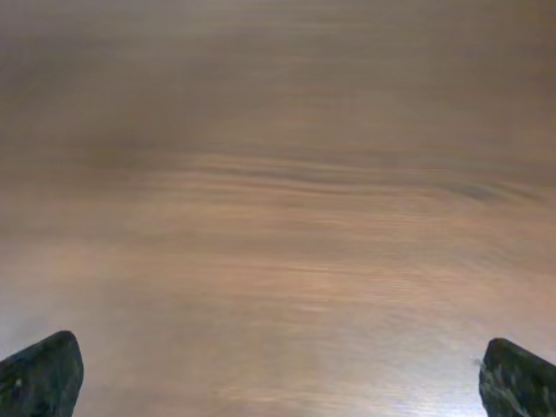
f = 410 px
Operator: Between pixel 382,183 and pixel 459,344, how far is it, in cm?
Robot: around 15.1 cm
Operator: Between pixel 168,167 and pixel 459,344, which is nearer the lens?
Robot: pixel 459,344
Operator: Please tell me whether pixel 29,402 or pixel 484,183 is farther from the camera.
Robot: pixel 484,183
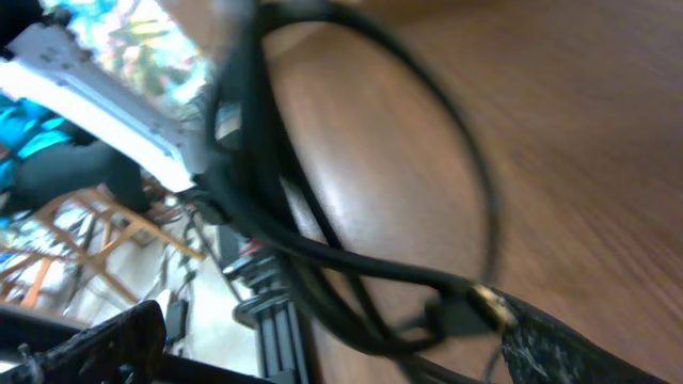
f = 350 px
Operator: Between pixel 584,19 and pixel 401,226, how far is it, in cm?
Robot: around 41.0 cm
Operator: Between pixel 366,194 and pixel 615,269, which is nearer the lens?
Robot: pixel 615,269
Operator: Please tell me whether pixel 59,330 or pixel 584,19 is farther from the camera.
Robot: pixel 584,19
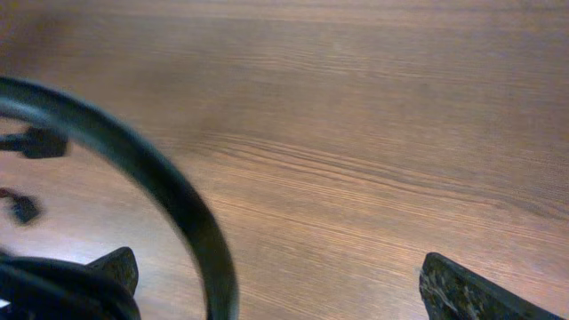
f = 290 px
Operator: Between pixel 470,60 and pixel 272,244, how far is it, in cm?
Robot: around 39.1 cm
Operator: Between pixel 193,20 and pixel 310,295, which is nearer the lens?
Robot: pixel 310,295
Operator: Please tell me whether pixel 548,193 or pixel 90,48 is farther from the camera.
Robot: pixel 90,48
